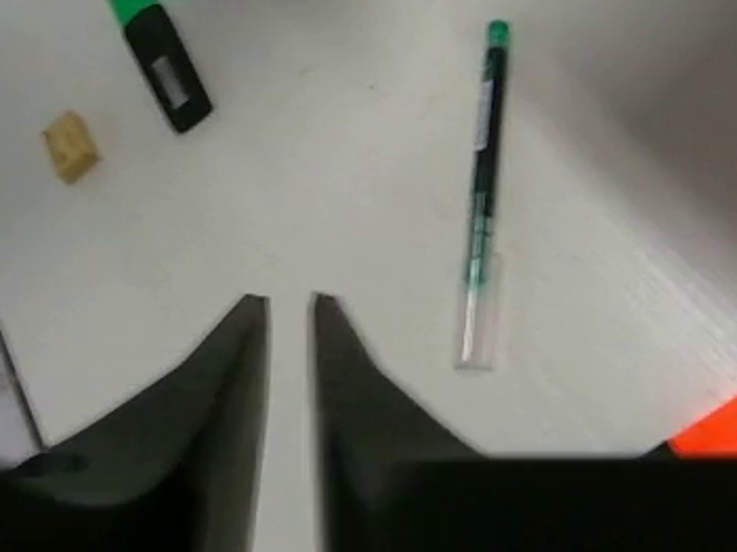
Prompt: Give the depth of the point at (525, 441) relative to the camera.
Options: 7 cm | 61 cm | 29 cm | 14 cm
Response: 29 cm

Prompt: From this vantage point, how far off is the point at (528, 5)?
Options: 16 cm | 34 cm | 70 cm | 145 cm
Response: 34 cm

Prompt: Between the point at (288, 527) and the point at (108, 80), which is further from where the shot was taken?
Options: the point at (108, 80) | the point at (288, 527)
Response: the point at (108, 80)

